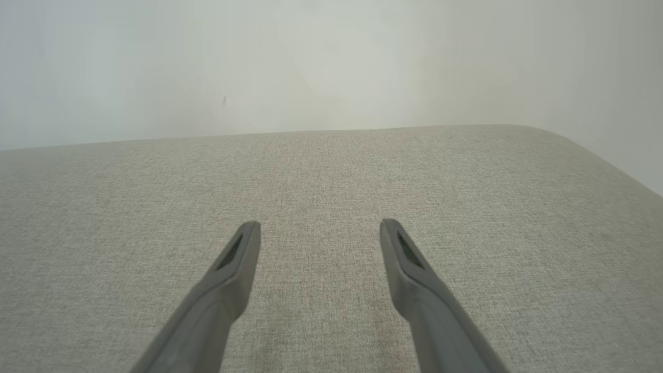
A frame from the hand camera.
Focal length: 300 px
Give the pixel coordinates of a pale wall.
(306, 50)
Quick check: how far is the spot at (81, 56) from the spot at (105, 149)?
23.0 centimetres.
